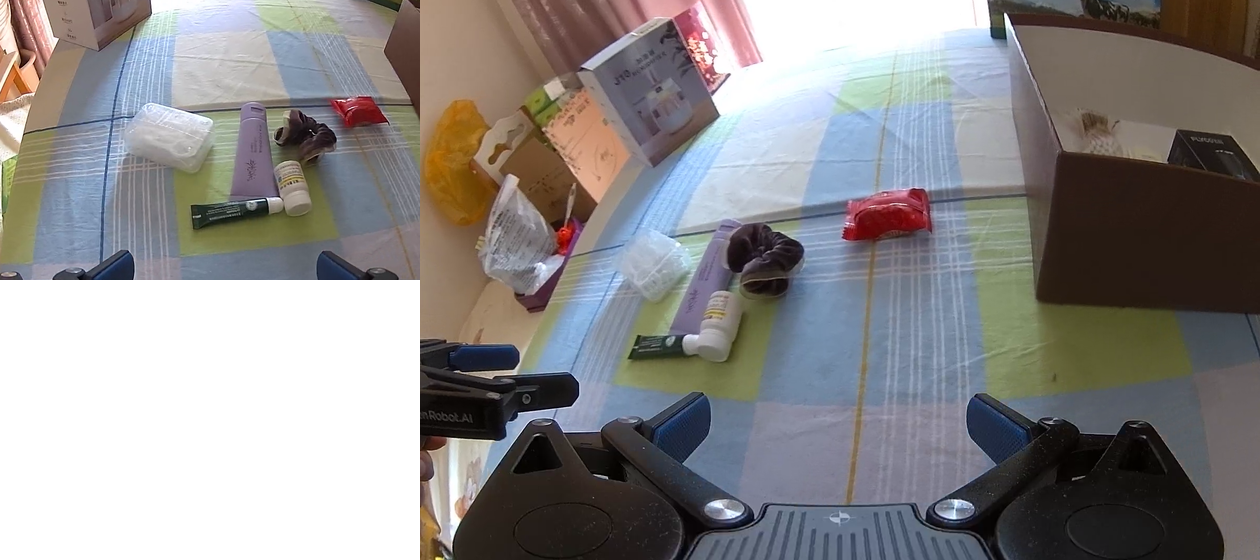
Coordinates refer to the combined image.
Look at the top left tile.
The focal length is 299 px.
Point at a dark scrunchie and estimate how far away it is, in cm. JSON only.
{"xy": [306, 136], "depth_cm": 29.5}
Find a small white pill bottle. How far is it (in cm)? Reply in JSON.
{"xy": [292, 188], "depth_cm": 26.9}
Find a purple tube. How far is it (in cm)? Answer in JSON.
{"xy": [255, 152], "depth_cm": 29.6}
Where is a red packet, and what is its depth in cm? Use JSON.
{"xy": [358, 110], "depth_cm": 33.0}
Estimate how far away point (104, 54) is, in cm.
40.4
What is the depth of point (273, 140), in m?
0.328
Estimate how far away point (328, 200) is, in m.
0.291
